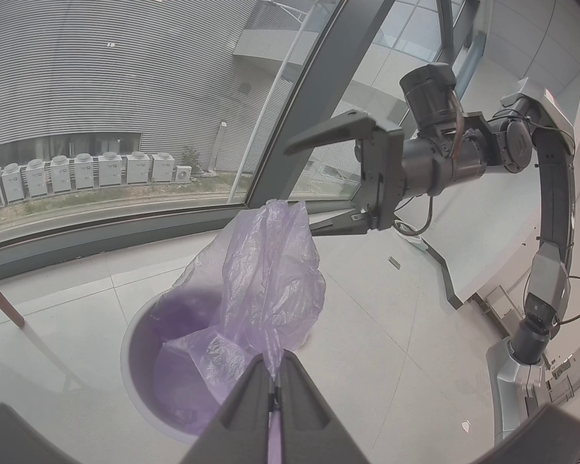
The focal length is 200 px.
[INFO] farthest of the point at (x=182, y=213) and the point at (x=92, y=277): The point at (x=182, y=213)
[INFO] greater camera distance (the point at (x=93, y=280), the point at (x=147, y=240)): The point at (x=147, y=240)
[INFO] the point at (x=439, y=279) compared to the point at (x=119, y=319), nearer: The point at (x=119, y=319)
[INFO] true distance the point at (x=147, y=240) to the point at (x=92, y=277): 209 mm
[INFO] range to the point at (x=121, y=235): 449 mm
